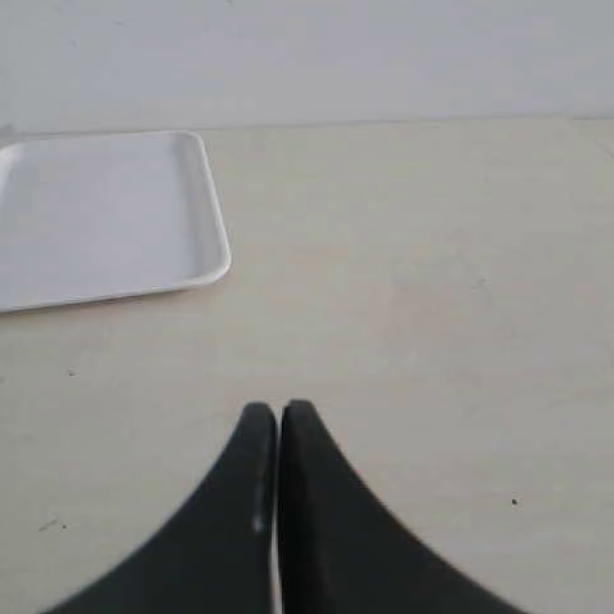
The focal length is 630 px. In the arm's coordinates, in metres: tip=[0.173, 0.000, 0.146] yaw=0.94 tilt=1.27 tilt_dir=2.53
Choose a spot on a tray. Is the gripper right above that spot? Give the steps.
Tray: at (88, 222)
Going straight down, the gripper lands: below the picture
Error right in the picture ~ -0.160 m
Error up in the picture ~ 0.360 m
Picture right, in the arm's axes = (cos(yaw), sin(yaw)) = (cos(0.94), sin(0.94)) = (0.590, 0.808)
Picture up, in the arm's axes = (-sin(yaw), cos(yaw)) = (-0.808, 0.590)
Move = error right * picture right + error up * picture up = -0.160 * (0.590, 0.808) + 0.360 * (-0.808, 0.590) = (-0.385, 0.083) m
New position = tip + move = (0.173, 0.000) + (-0.385, 0.083) = (-0.212, 0.083) m
Length of the move = sqrt((-0.385)**2 + 0.083**2) = 0.394 m
Lined up (within 0.02 m)? 0.394 >= 0.02, so no
